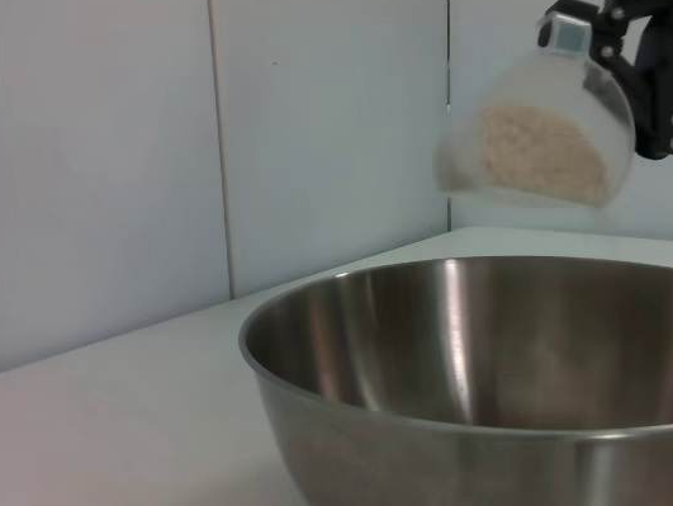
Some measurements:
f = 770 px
the bowl at (x=502, y=396) z distance from camera = 39 cm
distance camera to point (x=41, y=37) = 54 cm
point (x=252, y=376) depth value = 51 cm
